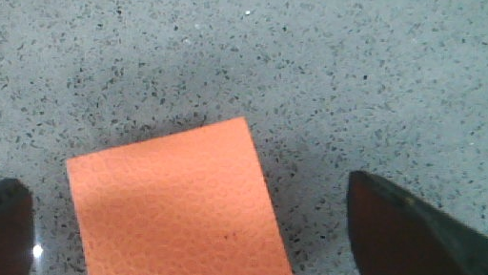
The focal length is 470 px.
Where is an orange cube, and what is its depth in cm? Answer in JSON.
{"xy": [185, 254], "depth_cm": 13.9}
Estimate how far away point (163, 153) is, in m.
0.148
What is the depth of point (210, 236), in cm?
14.1
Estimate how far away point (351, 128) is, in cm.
22.1
